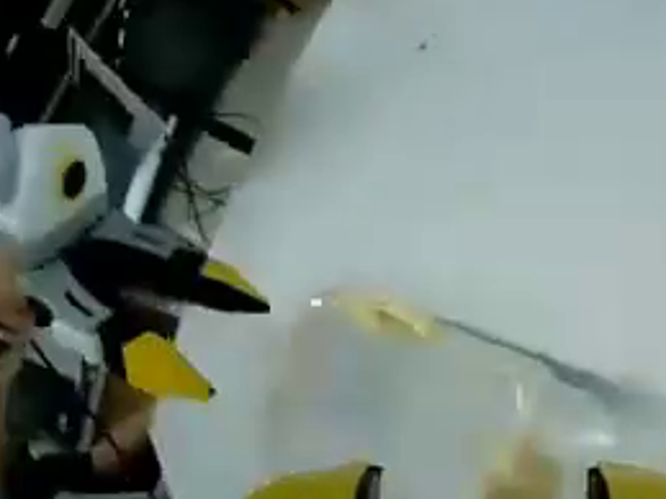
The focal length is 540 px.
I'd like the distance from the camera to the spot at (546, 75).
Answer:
33.3 centimetres.
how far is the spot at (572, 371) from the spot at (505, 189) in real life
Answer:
13.9 centimetres.
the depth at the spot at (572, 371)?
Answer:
23.0 centimetres.
